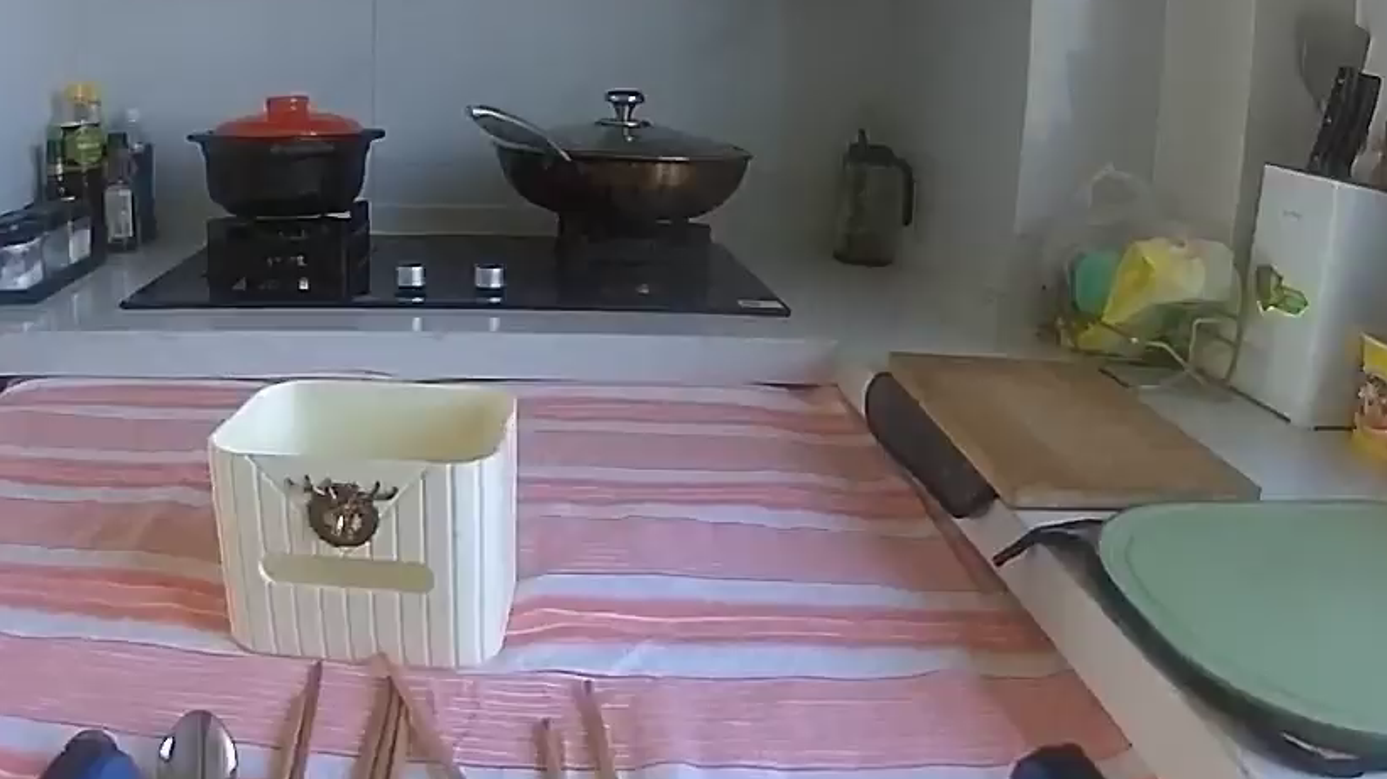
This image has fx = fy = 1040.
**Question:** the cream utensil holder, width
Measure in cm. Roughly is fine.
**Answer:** 16 cm

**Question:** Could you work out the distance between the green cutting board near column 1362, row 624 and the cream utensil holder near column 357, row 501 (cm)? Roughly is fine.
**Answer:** 58 cm

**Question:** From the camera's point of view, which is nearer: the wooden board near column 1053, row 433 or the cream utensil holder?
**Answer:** the cream utensil holder

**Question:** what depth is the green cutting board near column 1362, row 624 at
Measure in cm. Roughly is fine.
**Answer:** 47 cm

